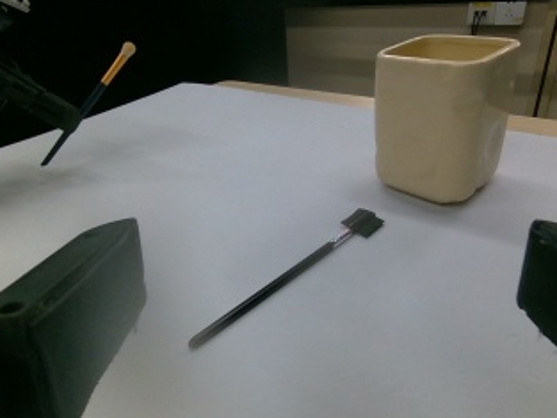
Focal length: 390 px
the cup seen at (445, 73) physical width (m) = 0.094
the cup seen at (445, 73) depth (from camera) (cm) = 24.6
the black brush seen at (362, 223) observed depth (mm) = 291
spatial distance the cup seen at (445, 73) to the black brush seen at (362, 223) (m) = 0.117
